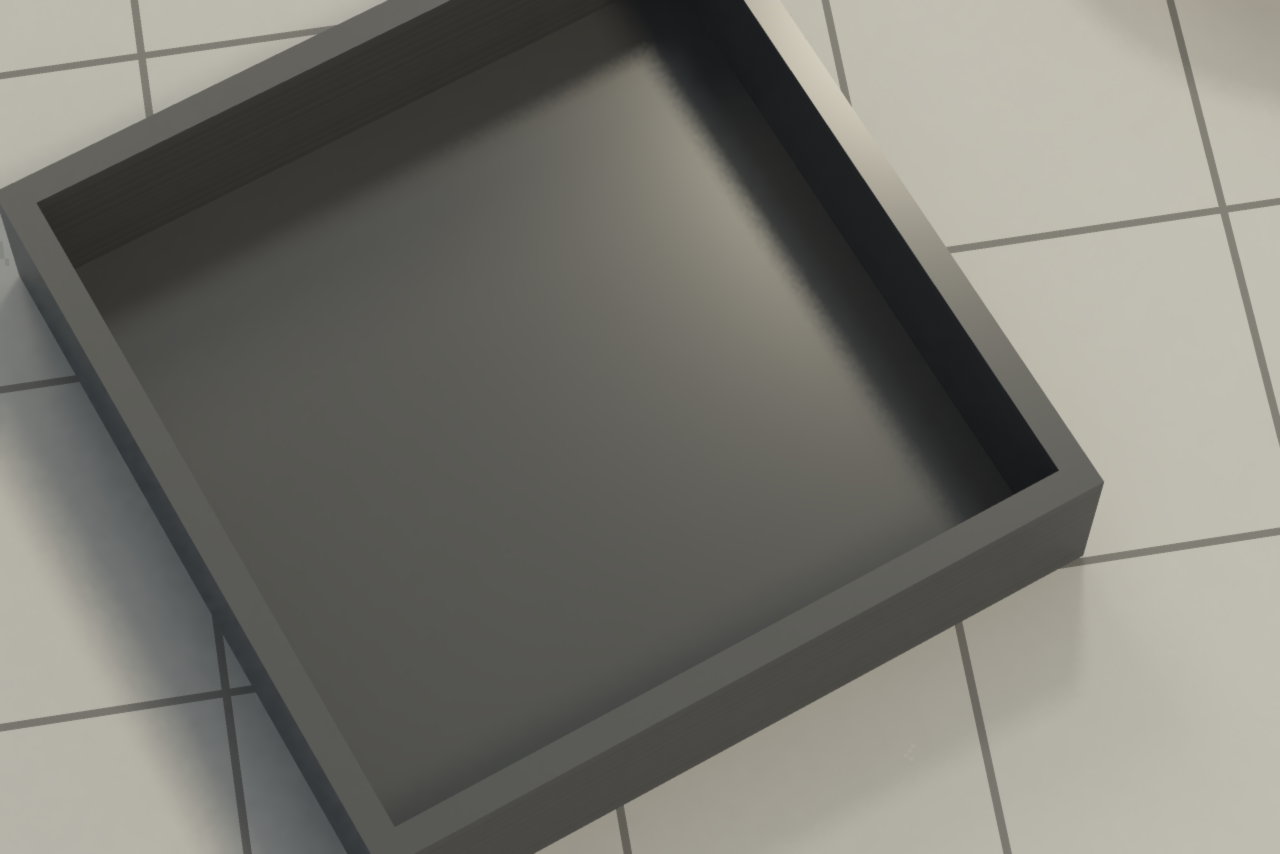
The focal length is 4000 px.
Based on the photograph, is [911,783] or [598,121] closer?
[911,783]

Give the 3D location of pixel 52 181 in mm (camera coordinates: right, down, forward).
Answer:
(-89, -37, 606)

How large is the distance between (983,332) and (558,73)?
3.55 inches

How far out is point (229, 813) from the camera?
595 millimetres

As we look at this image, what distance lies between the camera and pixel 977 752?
1.967 feet

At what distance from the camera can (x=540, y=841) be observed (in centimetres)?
58.9

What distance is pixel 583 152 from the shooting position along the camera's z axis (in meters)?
0.637

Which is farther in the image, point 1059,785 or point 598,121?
point 598,121

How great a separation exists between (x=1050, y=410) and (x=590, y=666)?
0.259 feet

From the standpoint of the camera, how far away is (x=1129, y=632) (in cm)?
60.8

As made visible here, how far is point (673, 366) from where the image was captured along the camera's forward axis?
622 millimetres

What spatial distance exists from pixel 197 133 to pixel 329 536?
0.065 m

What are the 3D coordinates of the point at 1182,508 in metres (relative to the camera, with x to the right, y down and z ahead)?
(0.084, 0.013, 0.616)

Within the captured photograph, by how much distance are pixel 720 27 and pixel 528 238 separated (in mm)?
46

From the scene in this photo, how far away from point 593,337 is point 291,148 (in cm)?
5.7

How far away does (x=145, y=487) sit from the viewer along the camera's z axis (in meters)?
0.608

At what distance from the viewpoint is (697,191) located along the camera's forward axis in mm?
635

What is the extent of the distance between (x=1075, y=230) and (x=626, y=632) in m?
0.100

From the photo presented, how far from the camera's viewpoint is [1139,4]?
653mm

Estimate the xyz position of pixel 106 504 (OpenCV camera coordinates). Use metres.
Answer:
(-0.082, 0.012, 0.615)
